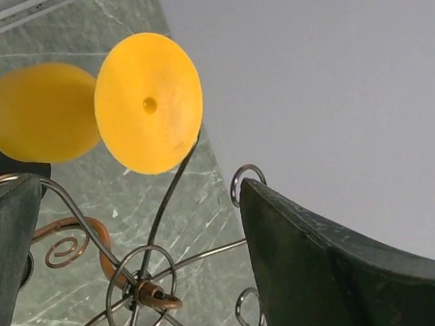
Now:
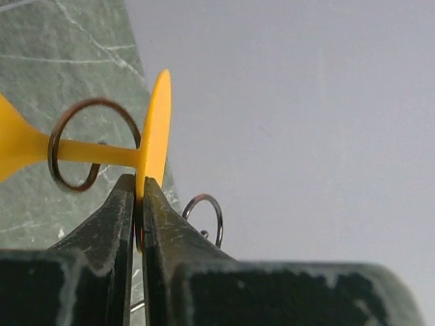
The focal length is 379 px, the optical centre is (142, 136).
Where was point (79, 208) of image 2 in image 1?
[129, 190]
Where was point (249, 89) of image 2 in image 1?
[283, 64]
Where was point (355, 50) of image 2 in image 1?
[387, 14]
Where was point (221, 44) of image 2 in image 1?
[253, 23]
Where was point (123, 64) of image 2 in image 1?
hidden
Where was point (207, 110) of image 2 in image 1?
[244, 89]
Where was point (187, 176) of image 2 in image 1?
[229, 155]
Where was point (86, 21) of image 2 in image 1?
[122, 15]
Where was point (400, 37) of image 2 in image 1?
out of view
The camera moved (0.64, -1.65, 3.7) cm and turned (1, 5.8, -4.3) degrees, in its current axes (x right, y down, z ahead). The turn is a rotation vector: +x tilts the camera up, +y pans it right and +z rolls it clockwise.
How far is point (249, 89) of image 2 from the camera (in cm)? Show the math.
Same point in image 1: (283, 64)
Lens distortion: small
With the camera's turn undone = (283, 64) rotated by (-1, -5.8, 4.3) degrees = (245, 82)
Disparity in y = 82 − 89 = -7 px, too small to triangulate
Depth ≈ 55.9 cm
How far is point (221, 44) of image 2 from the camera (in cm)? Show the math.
Same point in image 1: (253, 23)
Lens distortion: small
With the camera's turn undone = (253, 23) rotated by (-1, -5.8, 4.3) degrees = (220, 40)
Disparity in y = 40 − 44 = -4 px, too small to triangulate
Depth ≈ 55.5 cm
